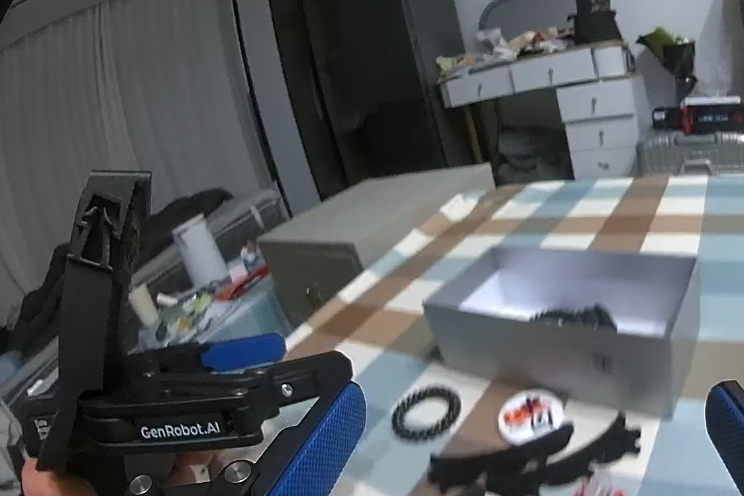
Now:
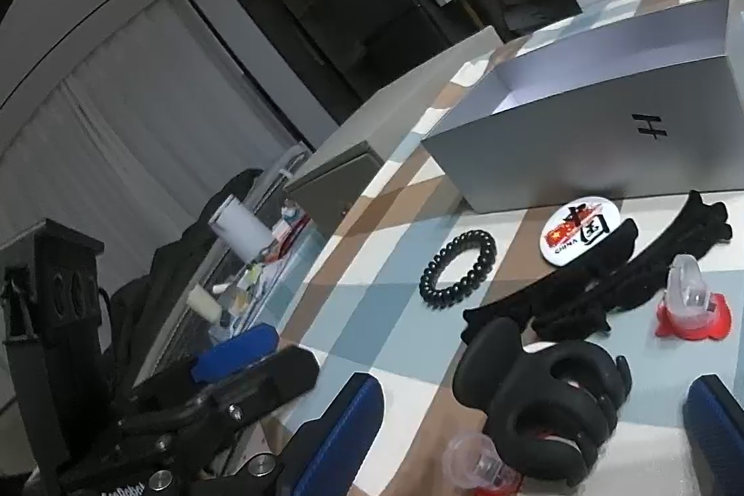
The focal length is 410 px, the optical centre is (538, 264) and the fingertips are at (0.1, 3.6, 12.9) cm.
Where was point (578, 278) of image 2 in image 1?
[523, 458]
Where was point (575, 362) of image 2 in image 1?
out of view
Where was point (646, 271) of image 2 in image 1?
[574, 465]
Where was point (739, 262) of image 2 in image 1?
[639, 472]
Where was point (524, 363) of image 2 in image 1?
out of view
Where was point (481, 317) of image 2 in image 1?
[446, 467]
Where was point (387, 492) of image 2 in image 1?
out of view
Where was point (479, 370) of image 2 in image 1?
out of view
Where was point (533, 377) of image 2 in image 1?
out of view
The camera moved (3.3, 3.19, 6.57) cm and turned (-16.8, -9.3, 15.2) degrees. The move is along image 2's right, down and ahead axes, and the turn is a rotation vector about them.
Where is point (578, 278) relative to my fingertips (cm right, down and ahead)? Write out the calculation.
Same point in image 1: (523, 458)
Lens distortion: too large to triangulate
Depth by eye ≈ 17.1 cm
Right of the camera = (x - centre x) · depth / focal length = (578 - 538) · 17.1 / 410 = 1.7 cm
Down from the camera = (y - centre y) · depth / focal length = (278 - 264) · 17.1 / 410 = 0.6 cm
From the fingertips = (right, down, depth) - fingertips = (1.7, 0.6, 17.1) - (0.1, 3.6, 12.9) = (1.6, -3.0, 4.2) cm
Between the fingers? no
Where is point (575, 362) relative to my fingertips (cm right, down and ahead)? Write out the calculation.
Same point in image 1: out of view, so can't triangulate
Depth by eye ≈ 12.5 cm
Right of the camera = (x - centre x) · depth / focal length = (575 - 538) · 12.5 / 410 = 1.1 cm
Down from the camera = (y - centre y) · depth / focal length = (362 - 264) · 12.5 / 410 = 3.0 cm
From the fingertips = (right, down, depth) - fingertips = (1.1, 3.0, 12.5) - (0.1, 3.6, 12.9) = (1.0, -0.6, -0.4) cm
Between the fingers? yes
